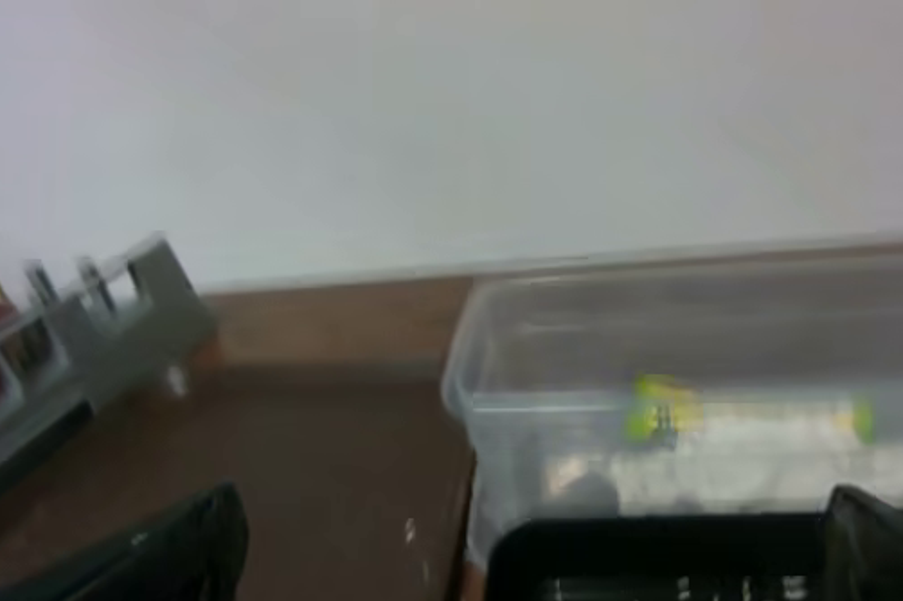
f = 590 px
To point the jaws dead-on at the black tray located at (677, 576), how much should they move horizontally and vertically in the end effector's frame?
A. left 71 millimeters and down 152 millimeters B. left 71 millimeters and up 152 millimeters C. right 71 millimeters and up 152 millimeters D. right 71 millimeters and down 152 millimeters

D

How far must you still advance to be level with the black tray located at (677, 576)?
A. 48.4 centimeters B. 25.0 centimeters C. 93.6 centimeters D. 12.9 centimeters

D

